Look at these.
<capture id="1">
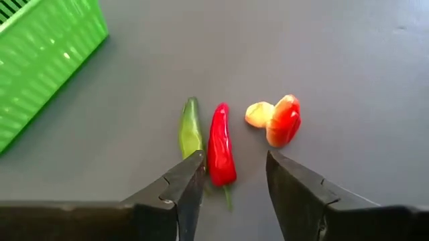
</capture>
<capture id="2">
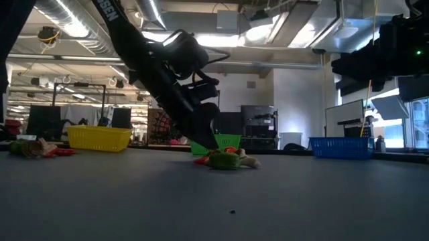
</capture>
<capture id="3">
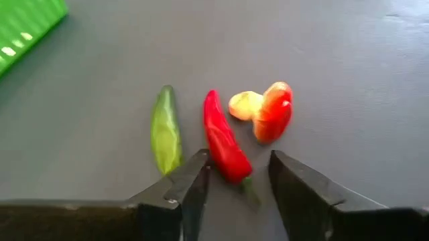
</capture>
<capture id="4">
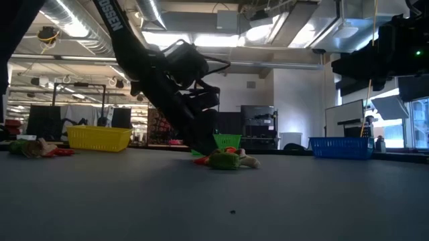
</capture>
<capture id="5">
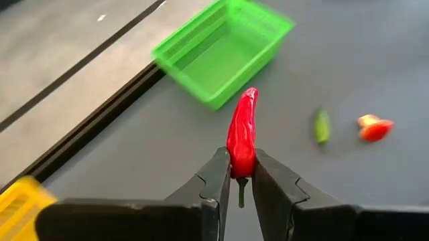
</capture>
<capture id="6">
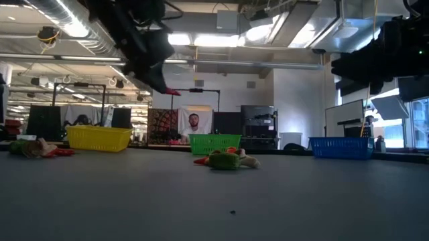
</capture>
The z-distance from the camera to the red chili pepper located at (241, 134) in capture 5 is 4.0 inches.
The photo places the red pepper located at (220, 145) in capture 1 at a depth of 4.8 inches.
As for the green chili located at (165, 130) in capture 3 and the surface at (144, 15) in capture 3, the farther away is the surface at (144, 15) in capture 3.
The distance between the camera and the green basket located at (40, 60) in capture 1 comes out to 5.4 inches.
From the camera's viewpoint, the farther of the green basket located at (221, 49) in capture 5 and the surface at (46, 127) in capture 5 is the surface at (46, 127) in capture 5.
